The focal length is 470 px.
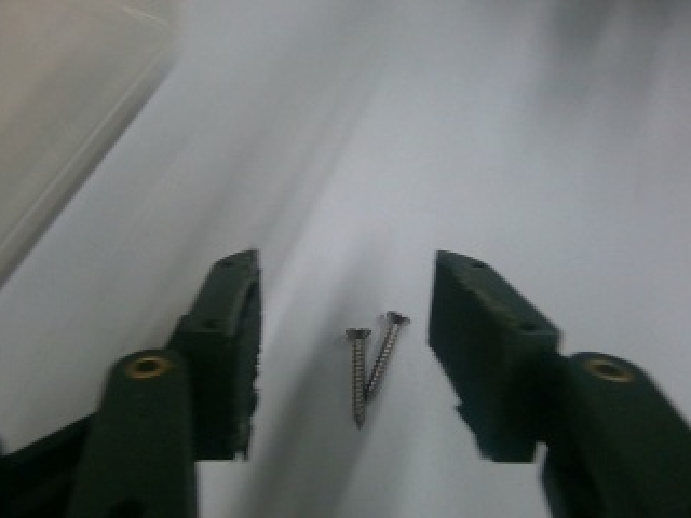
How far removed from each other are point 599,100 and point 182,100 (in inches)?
5.97

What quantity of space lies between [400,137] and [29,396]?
5.18 inches

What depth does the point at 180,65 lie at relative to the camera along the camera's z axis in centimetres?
15.6

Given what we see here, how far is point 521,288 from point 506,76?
0.085 meters

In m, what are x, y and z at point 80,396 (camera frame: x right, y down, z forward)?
(-0.065, 0.034, 0.109)

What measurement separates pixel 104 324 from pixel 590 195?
0.513ft

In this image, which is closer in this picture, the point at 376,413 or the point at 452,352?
the point at 452,352

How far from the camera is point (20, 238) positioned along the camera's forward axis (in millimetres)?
122

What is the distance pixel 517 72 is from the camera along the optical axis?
0.594 ft

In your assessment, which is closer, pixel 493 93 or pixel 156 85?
pixel 156 85

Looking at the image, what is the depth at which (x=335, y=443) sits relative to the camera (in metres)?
0.116

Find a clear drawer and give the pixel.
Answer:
(11, 162)

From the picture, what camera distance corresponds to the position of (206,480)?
4.23 inches

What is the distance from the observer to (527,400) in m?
0.071

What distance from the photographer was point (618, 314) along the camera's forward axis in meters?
0.146

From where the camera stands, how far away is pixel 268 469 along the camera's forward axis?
0.111 metres

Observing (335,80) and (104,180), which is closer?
(104,180)

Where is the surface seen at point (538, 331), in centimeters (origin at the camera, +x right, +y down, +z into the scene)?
(2.8, 1.0, 7.0)
